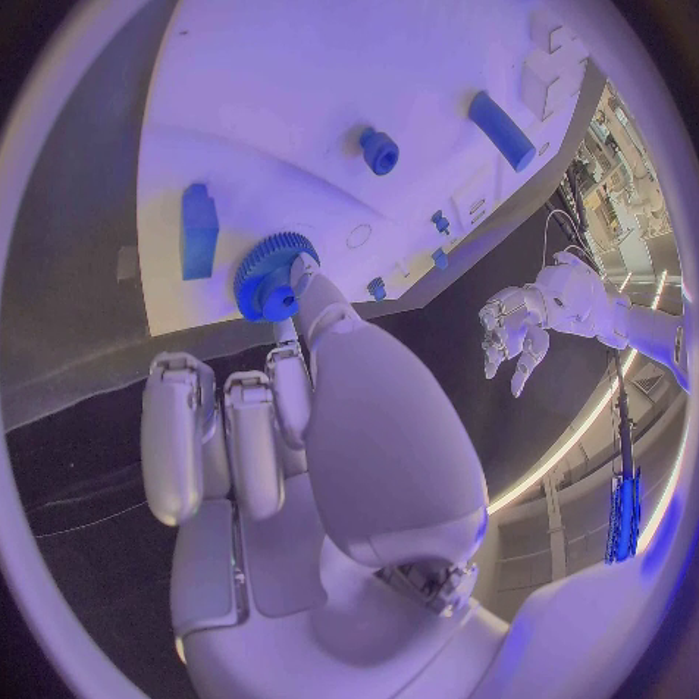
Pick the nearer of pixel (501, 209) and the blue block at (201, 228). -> blue block at (201, 228)
